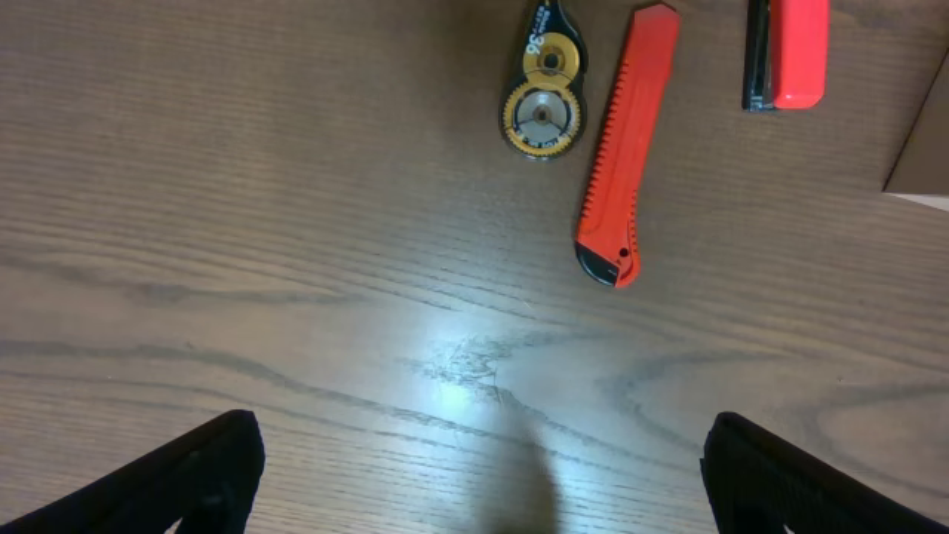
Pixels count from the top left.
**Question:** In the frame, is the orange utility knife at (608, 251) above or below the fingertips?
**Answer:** Above.

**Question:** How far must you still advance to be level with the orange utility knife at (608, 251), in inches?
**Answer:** Approximately 6.6 in.

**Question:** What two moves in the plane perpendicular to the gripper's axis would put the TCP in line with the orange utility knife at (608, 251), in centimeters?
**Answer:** Right by 7.2 cm / down by 3.5 cm.

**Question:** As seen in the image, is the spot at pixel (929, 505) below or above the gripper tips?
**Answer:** Below.

